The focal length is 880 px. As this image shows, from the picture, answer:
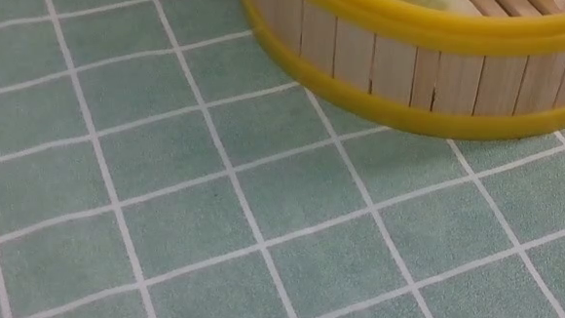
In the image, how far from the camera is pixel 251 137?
15.24 inches

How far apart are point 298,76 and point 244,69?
2.7 cm

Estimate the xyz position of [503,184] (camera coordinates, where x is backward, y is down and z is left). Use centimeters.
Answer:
(-37.2, 1.1, -9.5)

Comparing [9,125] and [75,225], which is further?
[9,125]

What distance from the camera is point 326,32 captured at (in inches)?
14.65

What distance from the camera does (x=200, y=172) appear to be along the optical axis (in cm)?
37.4

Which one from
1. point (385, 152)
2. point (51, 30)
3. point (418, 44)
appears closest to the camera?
point (418, 44)

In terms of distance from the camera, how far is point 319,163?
378mm

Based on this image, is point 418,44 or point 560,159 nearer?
point 418,44

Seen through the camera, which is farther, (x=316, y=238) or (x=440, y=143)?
(x=440, y=143)

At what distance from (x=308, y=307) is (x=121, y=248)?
7.7 cm

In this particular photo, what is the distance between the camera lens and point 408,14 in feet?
1.131

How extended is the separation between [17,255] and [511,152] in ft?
0.688

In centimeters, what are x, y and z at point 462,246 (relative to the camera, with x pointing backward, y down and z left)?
(-35.1, 3.5, -7.3)

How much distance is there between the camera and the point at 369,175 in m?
0.374

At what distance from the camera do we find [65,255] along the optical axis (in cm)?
34.8

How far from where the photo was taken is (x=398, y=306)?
13.10 inches

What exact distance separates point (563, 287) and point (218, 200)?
143mm

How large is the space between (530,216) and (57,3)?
248 millimetres

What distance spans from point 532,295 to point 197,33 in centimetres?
20.1

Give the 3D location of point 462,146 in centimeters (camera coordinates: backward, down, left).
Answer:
(-38.5, -0.5, -8.0)

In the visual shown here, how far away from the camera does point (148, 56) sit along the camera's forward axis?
0.419m

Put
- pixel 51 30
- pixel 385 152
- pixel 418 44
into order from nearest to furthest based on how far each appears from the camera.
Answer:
pixel 418 44 → pixel 385 152 → pixel 51 30
